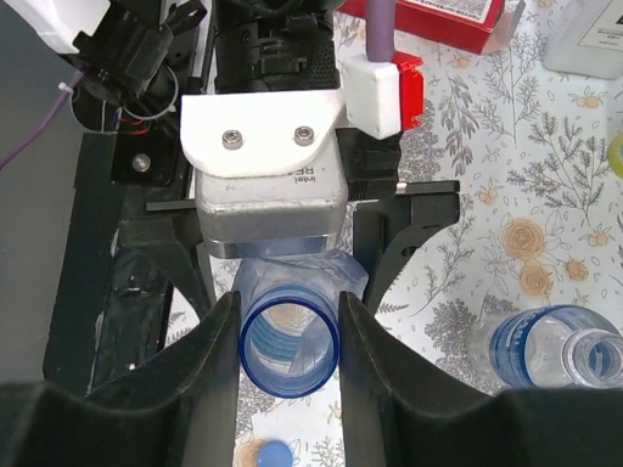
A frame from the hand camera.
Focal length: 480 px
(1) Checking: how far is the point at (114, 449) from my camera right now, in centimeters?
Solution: roughly 3 centimeters
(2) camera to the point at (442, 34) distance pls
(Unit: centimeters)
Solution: roughly 50 centimeters
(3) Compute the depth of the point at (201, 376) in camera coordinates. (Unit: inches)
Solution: roughly 3 inches
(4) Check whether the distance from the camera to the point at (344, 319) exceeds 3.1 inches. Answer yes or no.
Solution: yes
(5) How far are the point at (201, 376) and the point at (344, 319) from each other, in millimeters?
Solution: roughly 51 millimeters
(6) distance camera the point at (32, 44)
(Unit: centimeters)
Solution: roughly 55 centimeters
